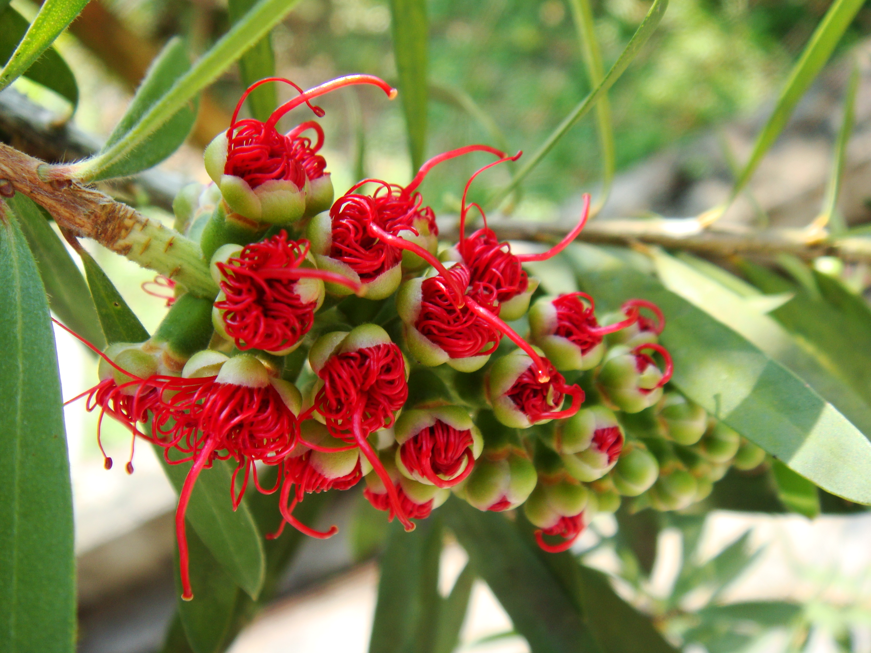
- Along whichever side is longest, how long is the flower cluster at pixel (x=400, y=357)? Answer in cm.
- Probably 5.8cm.
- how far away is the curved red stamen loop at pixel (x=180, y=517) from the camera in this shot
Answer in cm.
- Approximately 7.1cm.
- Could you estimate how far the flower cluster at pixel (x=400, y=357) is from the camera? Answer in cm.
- It's about 7.2cm away.
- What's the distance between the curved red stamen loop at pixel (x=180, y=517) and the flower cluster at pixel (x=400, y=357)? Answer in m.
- approx 0.025m
